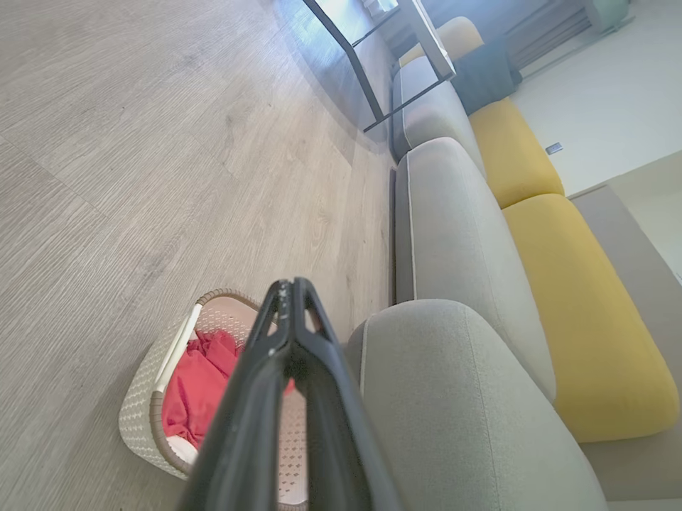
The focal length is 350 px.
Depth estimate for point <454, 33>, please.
around 2.82 m
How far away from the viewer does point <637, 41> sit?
around 2.91 m
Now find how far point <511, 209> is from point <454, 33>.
around 1.70 m
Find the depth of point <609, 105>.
around 2.64 m
